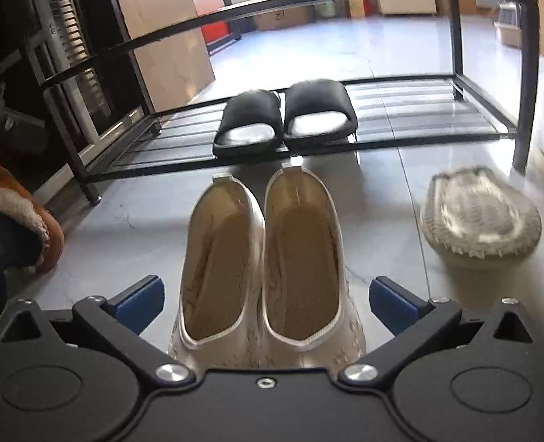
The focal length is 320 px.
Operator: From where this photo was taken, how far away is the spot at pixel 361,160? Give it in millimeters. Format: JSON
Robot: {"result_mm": 490}
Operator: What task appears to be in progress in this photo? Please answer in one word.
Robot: Tidying
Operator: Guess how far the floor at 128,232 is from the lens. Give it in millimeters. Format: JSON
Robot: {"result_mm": 475}
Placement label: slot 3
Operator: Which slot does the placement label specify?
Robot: Slot 3
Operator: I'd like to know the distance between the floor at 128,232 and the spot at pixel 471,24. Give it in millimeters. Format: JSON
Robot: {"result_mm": 2230}
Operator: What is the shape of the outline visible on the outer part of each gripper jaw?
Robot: A rounded oval
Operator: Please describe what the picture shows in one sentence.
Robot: A black gripper with blue pads faces a pair of beige slip-on shoes on a pale tiled floor, with a pair of black open-toed slippers on a dark metal rack behind them.
